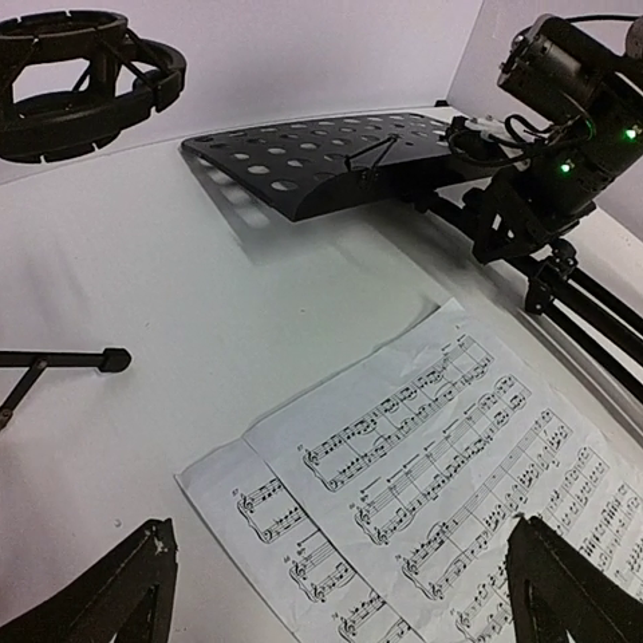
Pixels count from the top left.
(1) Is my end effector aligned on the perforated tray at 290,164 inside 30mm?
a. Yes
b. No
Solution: b.
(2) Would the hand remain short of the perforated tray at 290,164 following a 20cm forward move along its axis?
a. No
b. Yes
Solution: b.
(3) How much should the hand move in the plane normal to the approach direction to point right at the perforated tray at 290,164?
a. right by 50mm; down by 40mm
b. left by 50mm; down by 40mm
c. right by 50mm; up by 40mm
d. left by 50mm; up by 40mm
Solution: d.
